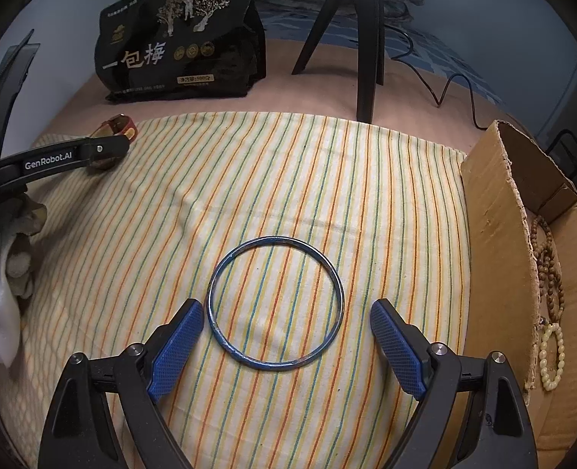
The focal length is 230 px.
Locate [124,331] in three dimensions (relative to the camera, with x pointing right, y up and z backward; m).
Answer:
(-0.092, -0.054, -0.098)

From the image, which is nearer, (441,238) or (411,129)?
(441,238)

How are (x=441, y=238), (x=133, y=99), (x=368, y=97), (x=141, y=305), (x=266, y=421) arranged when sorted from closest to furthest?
1. (x=266, y=421)
2. (x=141, y=305)
3. (x=441, y=238)
4. (x=368, y=97)
5. (x=133, y=99)

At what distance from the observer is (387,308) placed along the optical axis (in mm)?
96

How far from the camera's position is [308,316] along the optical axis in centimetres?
10.7

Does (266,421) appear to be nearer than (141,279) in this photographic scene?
Yes

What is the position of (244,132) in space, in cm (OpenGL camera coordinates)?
(-3.4, 7.9, -16.7)

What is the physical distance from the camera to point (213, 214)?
0.133 meters

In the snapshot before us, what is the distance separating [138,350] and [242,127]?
0.545 ft

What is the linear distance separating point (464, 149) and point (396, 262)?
0.174 meters

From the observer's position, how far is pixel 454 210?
0.138 metres

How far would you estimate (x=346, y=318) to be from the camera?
10.7cm

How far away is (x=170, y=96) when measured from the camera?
0.678 ft

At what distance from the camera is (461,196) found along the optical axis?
145 mm

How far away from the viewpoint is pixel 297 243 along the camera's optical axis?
12.5cm

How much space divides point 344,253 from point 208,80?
0.690ft

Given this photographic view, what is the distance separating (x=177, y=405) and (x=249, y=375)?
0.043 m

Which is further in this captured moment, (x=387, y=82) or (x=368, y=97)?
(x=387, y=82)

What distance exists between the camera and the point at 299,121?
0.172 meters

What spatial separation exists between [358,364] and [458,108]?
34.1cm

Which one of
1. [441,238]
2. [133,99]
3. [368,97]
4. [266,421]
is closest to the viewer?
[266,421]

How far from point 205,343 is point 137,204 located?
4.13 inches

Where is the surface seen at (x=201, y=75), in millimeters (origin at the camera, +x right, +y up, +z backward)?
(-88, 162, -184)
